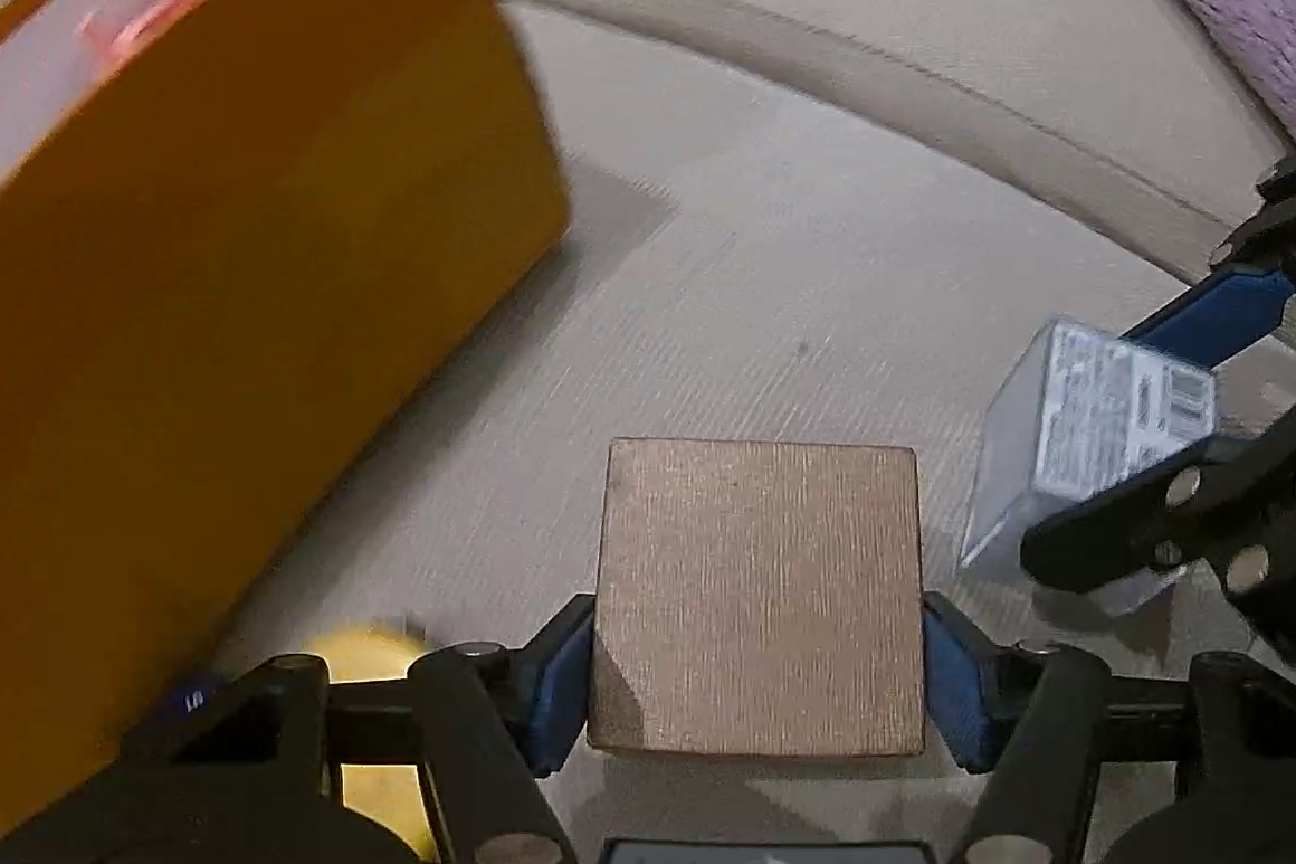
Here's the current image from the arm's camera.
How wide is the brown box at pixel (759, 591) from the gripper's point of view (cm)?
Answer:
Roughly 5.3 centimetres
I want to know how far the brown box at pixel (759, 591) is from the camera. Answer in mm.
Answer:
Roughly 132 millimetres
